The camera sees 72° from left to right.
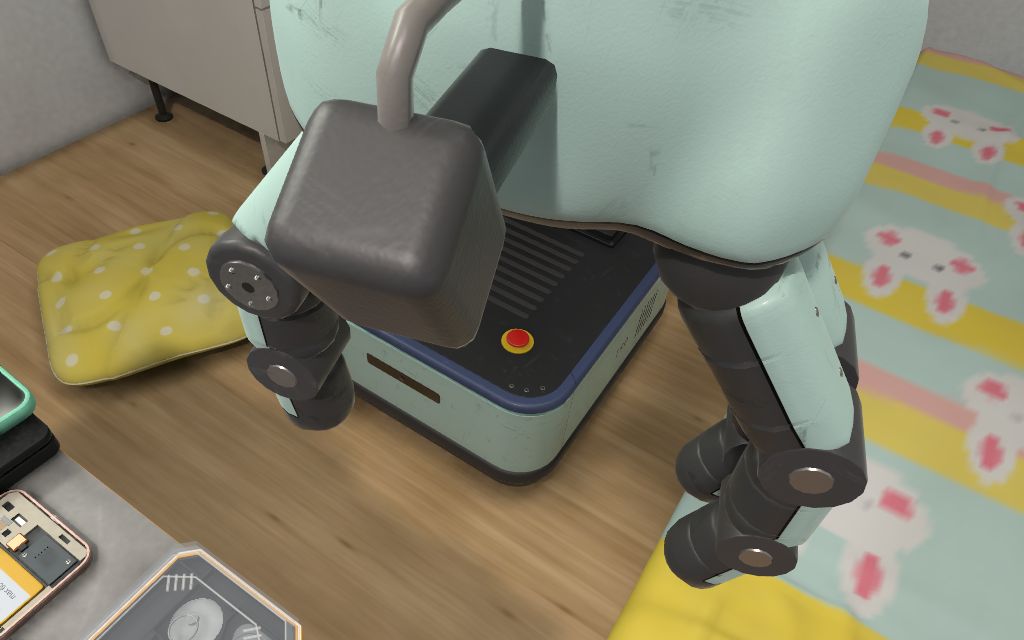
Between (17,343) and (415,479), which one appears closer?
(415,479)

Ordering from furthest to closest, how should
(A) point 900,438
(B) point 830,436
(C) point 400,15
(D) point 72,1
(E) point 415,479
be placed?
(D) point 72,1, (E) point 415,479, (A) point 900,438, (B) point 830,436, (C) point 400,15

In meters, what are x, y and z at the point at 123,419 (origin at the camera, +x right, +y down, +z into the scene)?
(-0.655, 0.168, 1.179)

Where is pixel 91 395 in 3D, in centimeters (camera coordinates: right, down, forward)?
(-72.5, 13.0, 120.7)

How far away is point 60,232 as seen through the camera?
148.4cm

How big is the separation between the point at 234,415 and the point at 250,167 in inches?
29.17

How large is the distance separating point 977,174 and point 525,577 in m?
1.176

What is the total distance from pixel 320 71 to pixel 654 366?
1274mm

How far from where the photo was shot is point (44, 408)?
1183 millimetres

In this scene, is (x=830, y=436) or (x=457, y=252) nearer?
(x=457, y=252)

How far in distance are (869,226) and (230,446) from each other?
1165 mm

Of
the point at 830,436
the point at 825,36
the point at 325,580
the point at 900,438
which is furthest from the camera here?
the point at 325,580

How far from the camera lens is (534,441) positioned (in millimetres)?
1003

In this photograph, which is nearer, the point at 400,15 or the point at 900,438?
the point at 400,15

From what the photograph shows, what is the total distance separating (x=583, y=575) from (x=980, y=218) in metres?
0.968

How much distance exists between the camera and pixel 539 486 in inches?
45.26

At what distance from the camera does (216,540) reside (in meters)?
1.047

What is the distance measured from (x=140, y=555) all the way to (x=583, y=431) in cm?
90.1

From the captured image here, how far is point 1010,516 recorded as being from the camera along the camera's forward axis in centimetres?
85.3

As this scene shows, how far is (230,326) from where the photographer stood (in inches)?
49.59

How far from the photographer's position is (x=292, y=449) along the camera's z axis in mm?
1163

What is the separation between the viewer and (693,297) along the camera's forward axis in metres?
0.131

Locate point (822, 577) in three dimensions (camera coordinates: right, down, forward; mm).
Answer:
(346, 287, 781)
